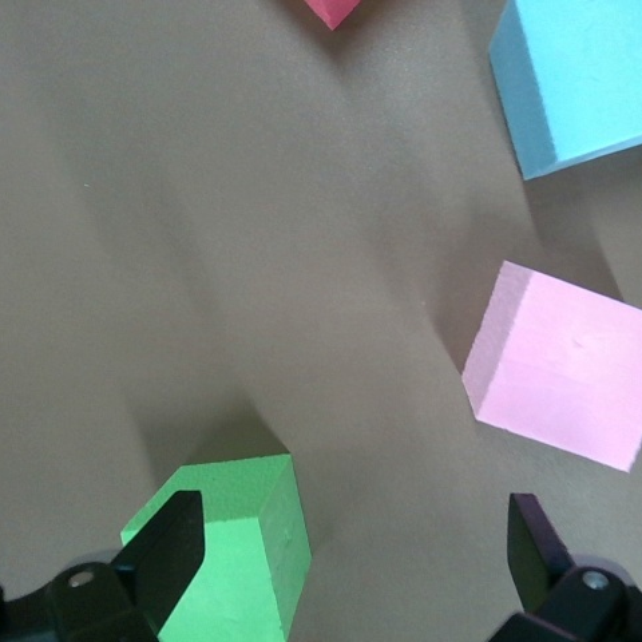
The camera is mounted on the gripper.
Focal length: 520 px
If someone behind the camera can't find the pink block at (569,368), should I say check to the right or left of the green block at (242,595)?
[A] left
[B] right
[B]
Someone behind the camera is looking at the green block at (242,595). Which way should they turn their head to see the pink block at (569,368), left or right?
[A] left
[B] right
[B]
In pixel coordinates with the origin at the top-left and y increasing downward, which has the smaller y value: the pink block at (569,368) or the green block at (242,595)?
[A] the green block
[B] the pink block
[B]
